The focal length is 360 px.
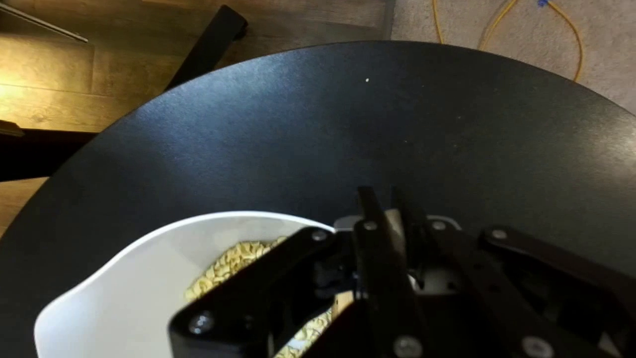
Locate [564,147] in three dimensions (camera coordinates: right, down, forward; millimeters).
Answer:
(274, -36, 410)

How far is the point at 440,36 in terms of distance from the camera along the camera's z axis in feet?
3.887

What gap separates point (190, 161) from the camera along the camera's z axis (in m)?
0.420

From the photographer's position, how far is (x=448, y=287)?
0.103 metres

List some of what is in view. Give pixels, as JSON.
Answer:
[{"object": "handle", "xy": [396, 227]}]

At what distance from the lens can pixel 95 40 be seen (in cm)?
115.2

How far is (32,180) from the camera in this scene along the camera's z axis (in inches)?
47.18

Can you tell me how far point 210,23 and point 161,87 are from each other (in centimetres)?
25.6

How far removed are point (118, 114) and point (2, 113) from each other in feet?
1.218

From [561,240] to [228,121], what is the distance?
0.405 metres

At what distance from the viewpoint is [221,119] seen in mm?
416

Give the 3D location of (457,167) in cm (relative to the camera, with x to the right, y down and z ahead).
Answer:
(15.5, -1.4, 41.3)

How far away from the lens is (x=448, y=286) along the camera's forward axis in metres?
0.103

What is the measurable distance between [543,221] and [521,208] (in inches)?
1.19

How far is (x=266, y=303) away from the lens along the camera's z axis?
0.093m

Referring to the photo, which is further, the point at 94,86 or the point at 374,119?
the point at 94,86

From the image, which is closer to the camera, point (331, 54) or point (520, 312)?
point (520, 312)

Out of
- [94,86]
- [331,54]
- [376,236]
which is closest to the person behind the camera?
[376,236]
